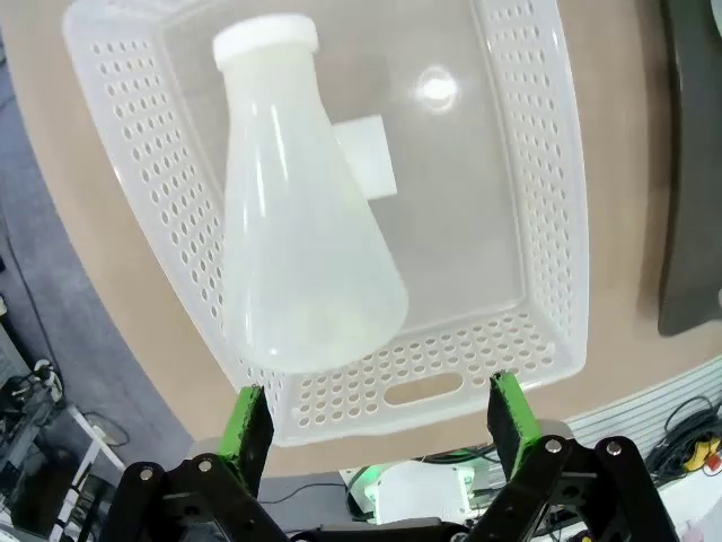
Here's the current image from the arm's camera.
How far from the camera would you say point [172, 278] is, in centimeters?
Maybe 18.7 centimeters.

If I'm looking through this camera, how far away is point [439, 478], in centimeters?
56.7 centimeters from the camera.

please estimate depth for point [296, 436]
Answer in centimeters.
It's roughly 25.2 centimeters from the lens.

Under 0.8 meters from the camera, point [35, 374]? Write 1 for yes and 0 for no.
0

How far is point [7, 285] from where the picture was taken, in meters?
I'd estimate 1.270 meters.

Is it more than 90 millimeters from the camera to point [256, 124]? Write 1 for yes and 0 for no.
1

